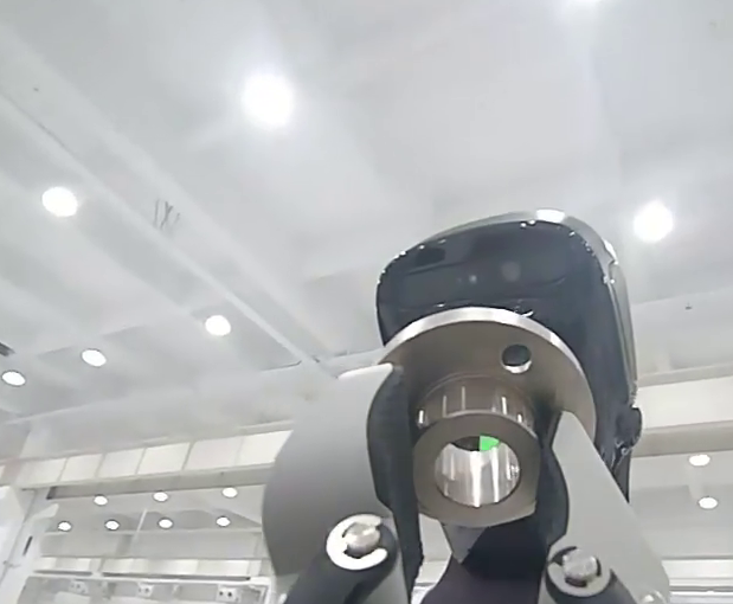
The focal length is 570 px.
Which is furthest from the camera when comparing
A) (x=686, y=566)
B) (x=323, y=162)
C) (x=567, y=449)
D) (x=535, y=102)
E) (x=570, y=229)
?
(x=686, y=566)

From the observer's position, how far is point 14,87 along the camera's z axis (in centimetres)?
479.9

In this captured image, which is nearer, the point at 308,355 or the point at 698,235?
the point at 698,235

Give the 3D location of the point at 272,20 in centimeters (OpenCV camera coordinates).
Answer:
(-58.9, -181.4, 427.2)

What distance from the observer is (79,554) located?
24.832 feet

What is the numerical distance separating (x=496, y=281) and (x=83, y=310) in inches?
270.71

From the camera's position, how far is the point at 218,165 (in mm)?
5052

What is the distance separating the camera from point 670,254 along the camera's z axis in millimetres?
4752

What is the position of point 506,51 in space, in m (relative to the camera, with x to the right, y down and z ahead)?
(0.950, -1.682, 4.109)

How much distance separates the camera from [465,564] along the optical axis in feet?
1.097

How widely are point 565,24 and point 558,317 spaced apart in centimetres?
422.8

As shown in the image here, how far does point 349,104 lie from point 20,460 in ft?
23.140

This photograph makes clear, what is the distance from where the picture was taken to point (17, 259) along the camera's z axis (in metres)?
6.081

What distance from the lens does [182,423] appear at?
7647 millimetres

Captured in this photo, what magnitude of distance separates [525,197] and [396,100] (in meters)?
1.235

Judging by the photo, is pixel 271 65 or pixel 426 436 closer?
pixel 426 436

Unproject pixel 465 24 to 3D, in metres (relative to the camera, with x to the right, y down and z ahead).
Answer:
(0.664, -1.805, 4.062)

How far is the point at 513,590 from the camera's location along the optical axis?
12.03 inches

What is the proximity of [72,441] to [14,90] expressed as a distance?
5011 millimetres

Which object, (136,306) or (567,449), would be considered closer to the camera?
(567,449)

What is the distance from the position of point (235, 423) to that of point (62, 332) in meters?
2.134

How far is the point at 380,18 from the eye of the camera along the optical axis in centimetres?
414.5

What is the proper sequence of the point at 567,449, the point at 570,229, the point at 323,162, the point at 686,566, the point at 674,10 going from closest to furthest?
the point at 567,449, the point at 570,229, the point at 674,10, the point at 323,162, the point at 686,566
